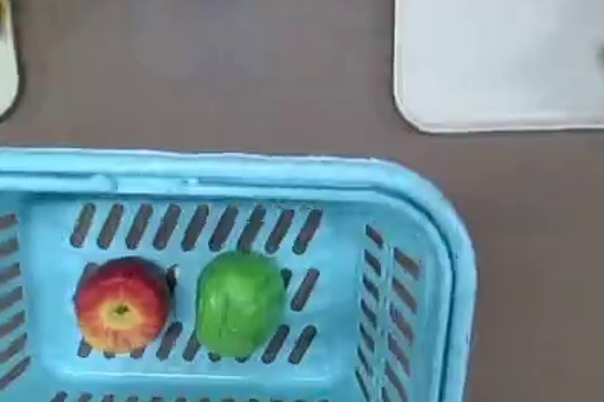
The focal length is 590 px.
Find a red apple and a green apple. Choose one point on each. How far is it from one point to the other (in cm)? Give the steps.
Red apple: at (124, 300), depth ≈ 41.6 cm
Green apple: at (239, 286), depth ≈ 40.8 cm
Offset in the image plane ≈ 8.2 cm
Depth offset = 41.6 - 40.8 = 0.8 cm
Total distance = √(offset in the image plane² + depth offset²) = √(8.2² + 0.8²) = 8.2 cm
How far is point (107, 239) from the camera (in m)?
0.464
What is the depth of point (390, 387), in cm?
37.4
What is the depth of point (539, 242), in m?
0.463
